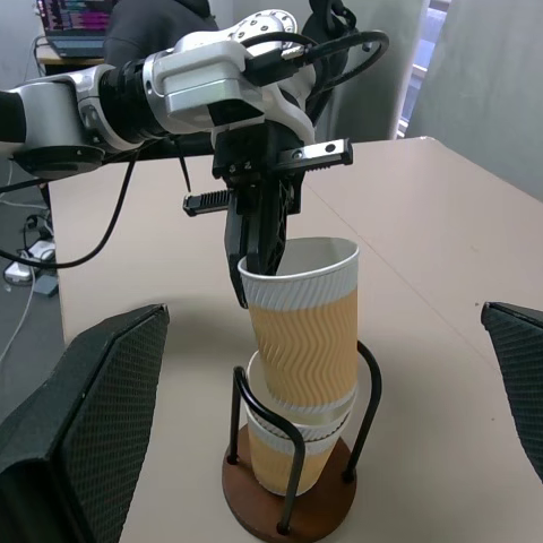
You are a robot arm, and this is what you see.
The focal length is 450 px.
**I'm about to grab the paper cup seen at (303, 308). How wide is it?**
Roughly 2.2 inches.

**Give me a length estimate for the paper cup seen at (303, 308).**
Roughly 4.2 inches.

**How far from the camera would you say the laptop seen at (65, 16) is?**
Roughly 59.7 inches.

